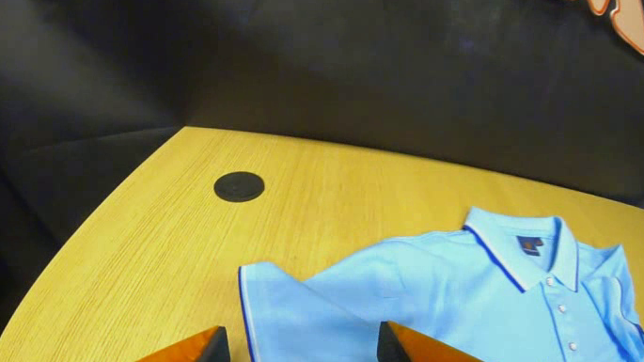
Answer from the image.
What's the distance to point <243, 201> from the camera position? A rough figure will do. It's 25 centimeters away.
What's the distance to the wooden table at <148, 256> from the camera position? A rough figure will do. It's 18 centimeters away.
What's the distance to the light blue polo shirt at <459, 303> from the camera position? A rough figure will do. It's 19 centimeters away.
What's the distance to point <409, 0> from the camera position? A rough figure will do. It's 26 centimeters away.
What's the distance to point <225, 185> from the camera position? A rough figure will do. It's 27 centimeters away.
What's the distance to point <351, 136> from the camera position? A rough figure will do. It's 37 centimeters away.
